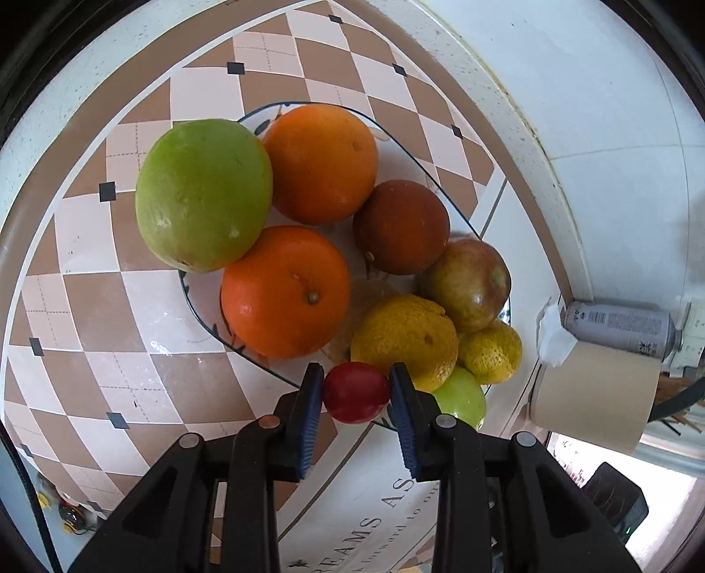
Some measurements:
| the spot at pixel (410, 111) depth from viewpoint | 188 mm |
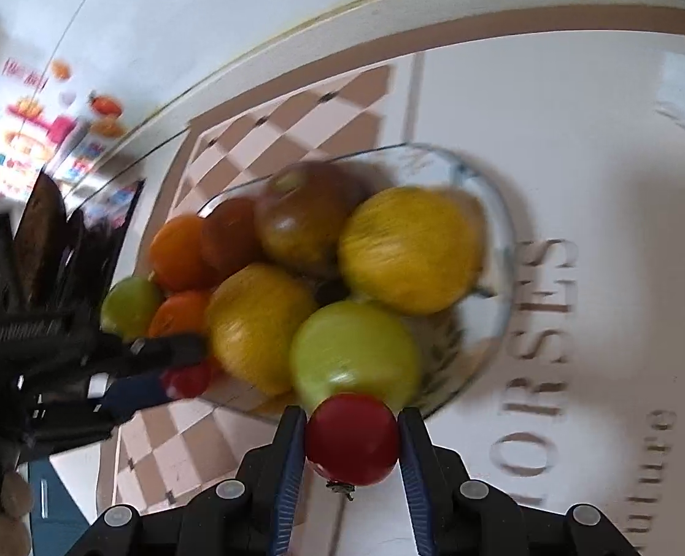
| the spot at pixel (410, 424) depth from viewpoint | 100 mm |
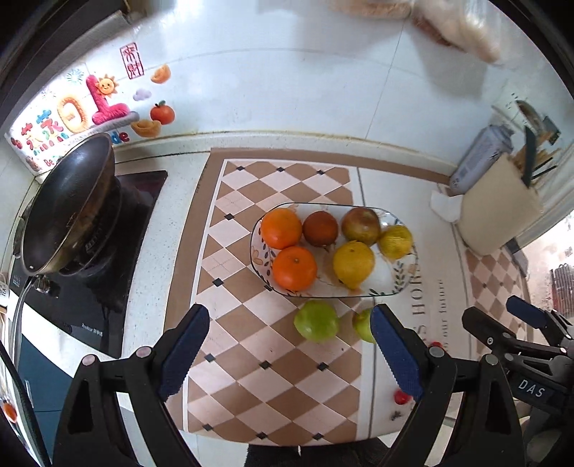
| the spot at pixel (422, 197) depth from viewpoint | 424 mm |
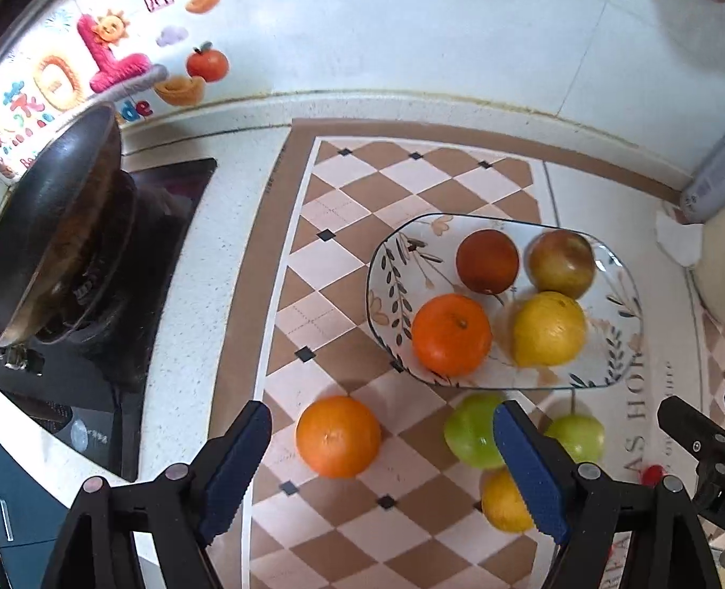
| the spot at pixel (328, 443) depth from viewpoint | 206 mm |
